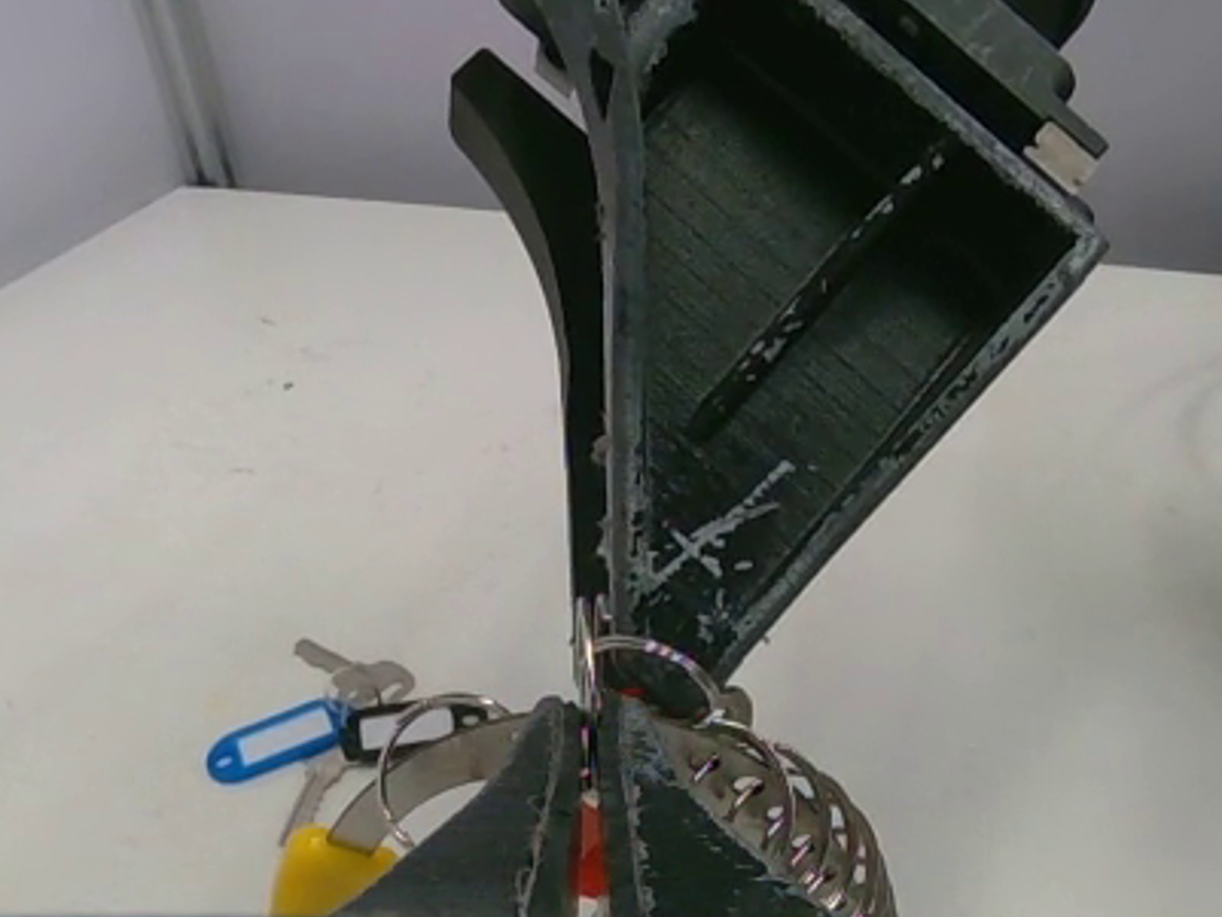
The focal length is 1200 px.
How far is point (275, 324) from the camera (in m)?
0.65
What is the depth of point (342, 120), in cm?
82.4
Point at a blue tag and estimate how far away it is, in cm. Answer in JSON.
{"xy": [303, 732], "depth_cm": 39.3}
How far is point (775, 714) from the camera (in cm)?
38.3
